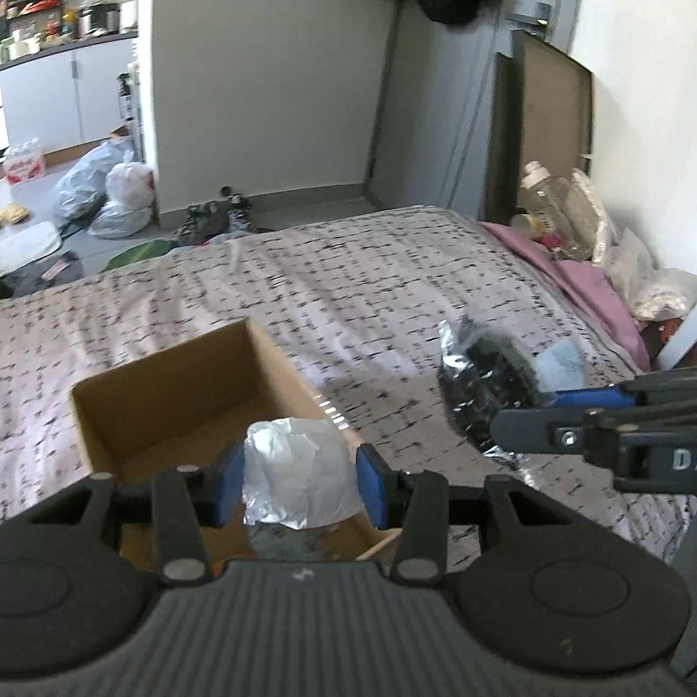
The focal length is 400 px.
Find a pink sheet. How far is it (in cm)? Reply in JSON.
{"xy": [585, 284], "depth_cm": 57.0}
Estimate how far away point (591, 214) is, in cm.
61.3
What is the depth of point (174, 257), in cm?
52.4
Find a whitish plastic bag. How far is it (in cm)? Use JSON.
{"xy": [299, 470], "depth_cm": 14.2}
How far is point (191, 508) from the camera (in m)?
0.08
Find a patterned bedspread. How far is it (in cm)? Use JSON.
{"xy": [355, 296], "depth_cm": 50.7}
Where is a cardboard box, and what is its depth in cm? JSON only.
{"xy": [171, 407], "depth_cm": 32.2}
